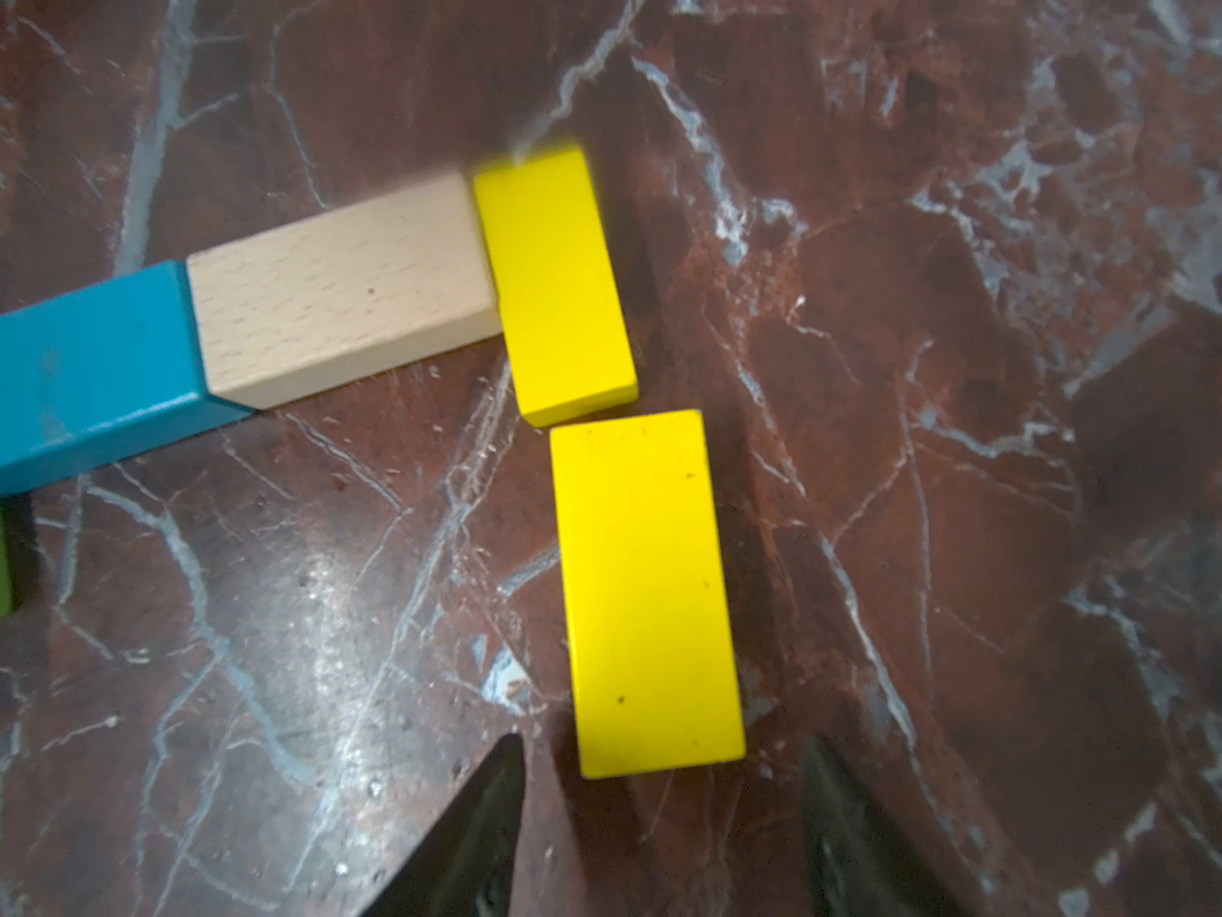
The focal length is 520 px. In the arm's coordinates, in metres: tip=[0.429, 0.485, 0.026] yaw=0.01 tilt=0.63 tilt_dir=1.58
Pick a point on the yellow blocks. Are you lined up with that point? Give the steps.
Yellow blocks: at (641, 587)
Going straight down, the gripper lands at: (663, 754)
Offset right in the image ≈ -0.004 m
Offset up in the image ≈ 0.029 m
Image right, in the arm's axes = (cos(yaw), sin(yaw)) = (cos(0.01), sin(0.01)) = (1.000, 0.010)
Image up, in the arm's axes = (-sin(yaw), cos(yaw)) = (-0.010, 1.000)
Move = offset right * image right + offset up * image up = -0.004 * (1.000, 0.010) + 0.029 * (-0.010, 1.000) = (-0.004, 0.029) m
Target = tip + move = (0.429, 0.485) + (-0.004, 0.029) = (0.425, 0.514) m
Distance to move = sqrt((-0.004)^2 + 0.029^2) = 0.029 m
Lined up (within 0.02 m)? 0.029 >= 0.02, so no
